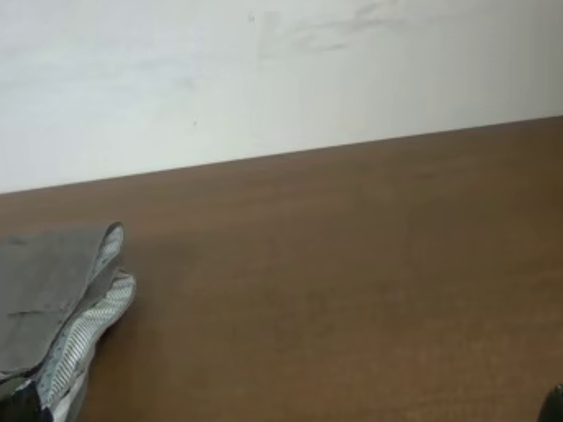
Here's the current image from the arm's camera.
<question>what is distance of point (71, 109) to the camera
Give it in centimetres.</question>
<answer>59.6</answer>
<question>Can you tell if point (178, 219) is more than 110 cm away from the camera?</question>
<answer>Nope</answer>
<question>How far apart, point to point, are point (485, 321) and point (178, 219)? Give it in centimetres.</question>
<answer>30.2</answer>
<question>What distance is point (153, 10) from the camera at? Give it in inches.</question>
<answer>21.7</answer>
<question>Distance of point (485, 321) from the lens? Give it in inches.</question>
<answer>13.6</answer>
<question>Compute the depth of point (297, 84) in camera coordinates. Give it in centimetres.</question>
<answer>59.2</answer>
